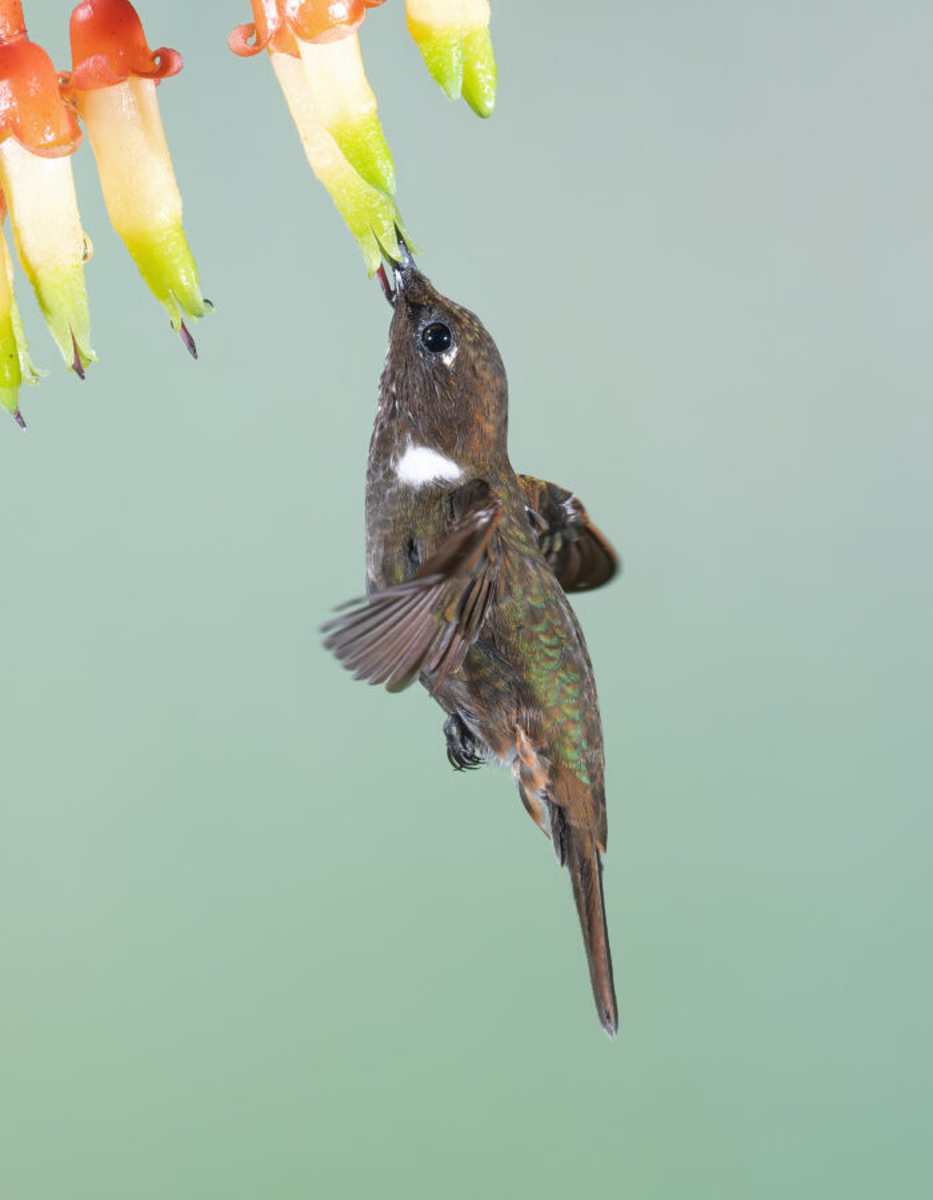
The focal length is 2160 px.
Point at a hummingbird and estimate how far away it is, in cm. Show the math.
Location: (483, 591)
Endpoints: (403, 244), (611, 1034)
Apparent span = sqrt((611 - 403)^2 + (1034 - 244)^2) = 817 px
Real span: about 9.5 cm
Distance = focal length * real span / apparent span = 2160 * 9.5 / 817 = 25.1 cm
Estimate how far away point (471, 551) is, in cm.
22.7
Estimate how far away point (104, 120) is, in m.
0.222
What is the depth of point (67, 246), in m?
0.221
